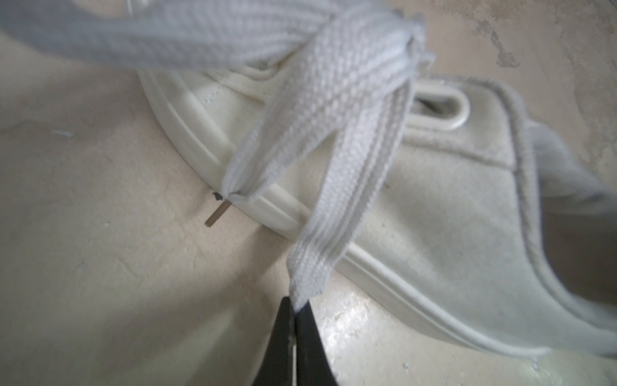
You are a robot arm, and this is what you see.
Operator: Depth comparison between point [84, 344] and point [464, 253]: which is farther?
Robot: point [84, 344]
Operator: Estimate, in the real 3D scene, the distance from point [84, 344] to point [134, 335]. Roughly is fine.
Robot: 0.02 metres
Operator: Distance between point [46, 201] and point [464, 253] please
Roughly is fine.
Robot: 0.17 metres
